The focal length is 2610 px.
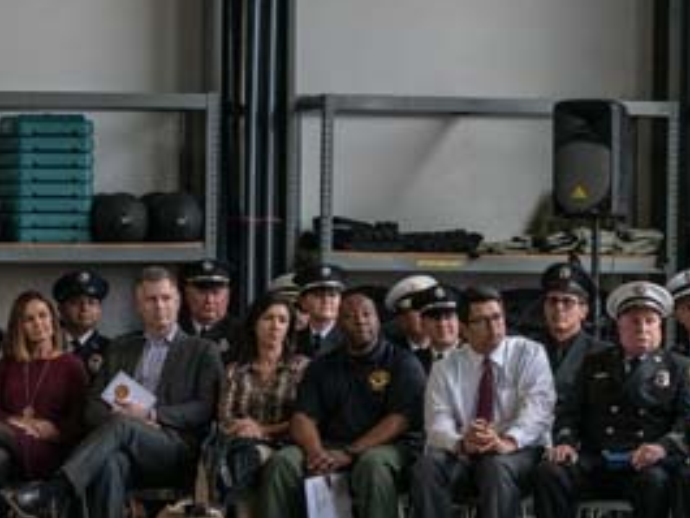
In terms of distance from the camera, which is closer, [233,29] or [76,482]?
[76,482]

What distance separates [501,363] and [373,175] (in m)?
3.39

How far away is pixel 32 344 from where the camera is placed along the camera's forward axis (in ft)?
41.5

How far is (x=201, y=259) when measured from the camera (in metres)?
14.2

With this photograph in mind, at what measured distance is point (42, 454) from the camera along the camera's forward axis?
12.4m

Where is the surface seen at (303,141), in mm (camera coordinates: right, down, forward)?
(-236, -668, 14998)

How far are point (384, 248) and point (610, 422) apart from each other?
10.0 feet

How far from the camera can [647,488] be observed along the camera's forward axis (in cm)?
1117

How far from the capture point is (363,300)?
12.2 meters

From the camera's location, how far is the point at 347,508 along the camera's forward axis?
1193cm

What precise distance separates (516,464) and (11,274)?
4.23m

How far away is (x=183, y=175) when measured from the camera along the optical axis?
1490cm

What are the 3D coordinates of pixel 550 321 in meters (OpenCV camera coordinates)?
(0.98, 0.30, 12.40)

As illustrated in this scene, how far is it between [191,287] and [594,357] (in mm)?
2501

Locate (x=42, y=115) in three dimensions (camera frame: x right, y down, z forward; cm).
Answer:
(-163, -77, 1435)

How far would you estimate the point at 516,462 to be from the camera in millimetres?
11501

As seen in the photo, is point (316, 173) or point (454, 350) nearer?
point (454, 350)

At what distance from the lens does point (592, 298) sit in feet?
45.4

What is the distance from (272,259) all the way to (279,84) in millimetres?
1020

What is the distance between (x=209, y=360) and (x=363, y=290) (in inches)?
33.0

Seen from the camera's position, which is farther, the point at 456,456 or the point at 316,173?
the point at 316,173
